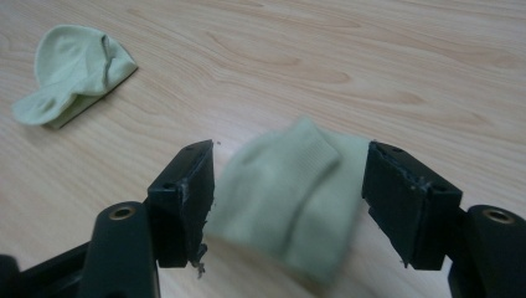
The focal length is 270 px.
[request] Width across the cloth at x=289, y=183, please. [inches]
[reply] Approximately 2.7 inches.
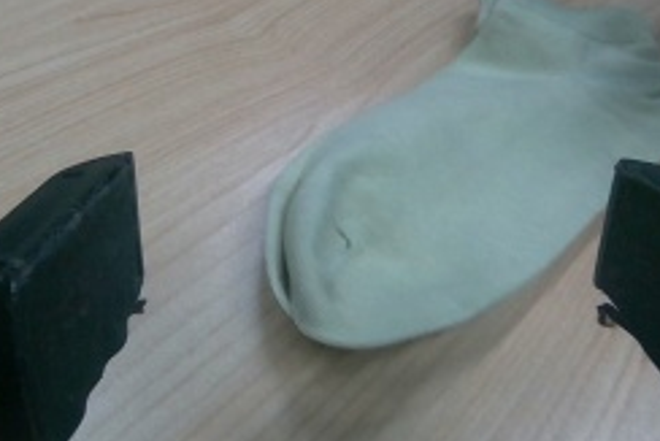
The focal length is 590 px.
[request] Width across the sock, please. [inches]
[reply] Approximately 2.8 inches.
